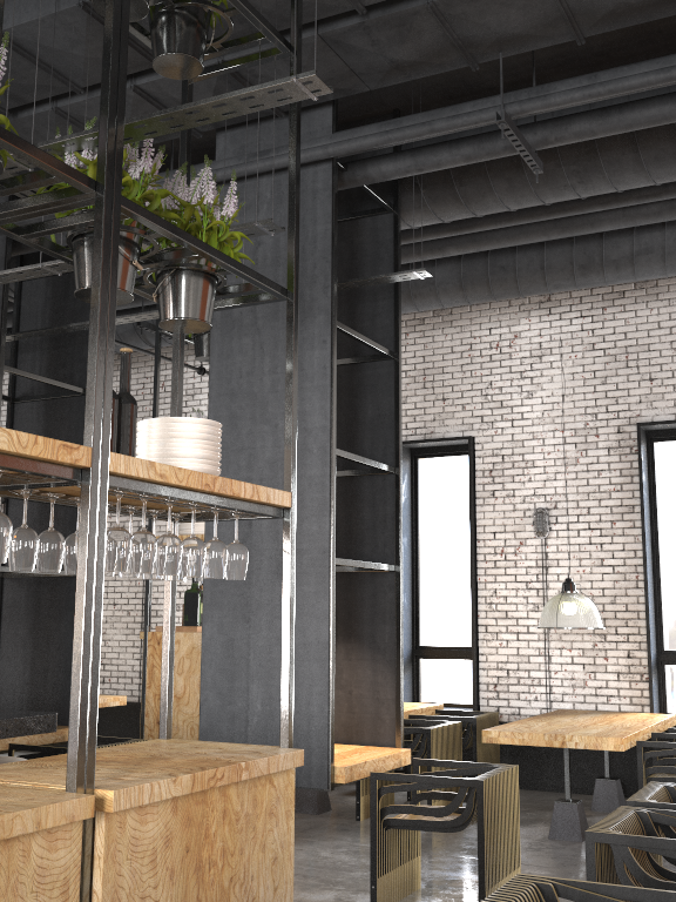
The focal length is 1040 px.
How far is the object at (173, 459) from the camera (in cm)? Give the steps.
Opposite edges: (136, 456), (221, 455)
Physical size ≈ 33.1 cm
Size in pixels = √((221 - 136)² + (456 - 455)²) = 85 px
Depth = focal length × physical size / size in pixels = 1040 × 33.1 / 85 = 405.0 cm
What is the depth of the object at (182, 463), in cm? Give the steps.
Opposite edges: (145, 460), (219, 457)
Physical size ≈ 29.0 cm
Size in pixels = √((219 - 145)² + (460 - 457)²) = 74 px
Depth = focal length × physical size / size in pixels = 1040 × 29.0 / 74 = 407.6 cm
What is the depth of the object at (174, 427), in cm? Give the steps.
Opposite edges: (137, 426), (221, 426)
Physical size ≈ 33.2 cm
Size in pixels = 221 - 137 = 84 px
Depth = focal length × physical size / size in pixels = 1040 × 33.2 / 84 = 411.0 cm
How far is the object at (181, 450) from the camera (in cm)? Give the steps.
Opposite edges: (136, 452), (221, 448)
Physical size ≈ 33.2 cm
Size in pixels = √((221 - 136)² + (452 - 448)²) = 85 px
Depth = focal length × physical size / size in pixels = 1040 × 33.2 / 85 = 406.2 cm
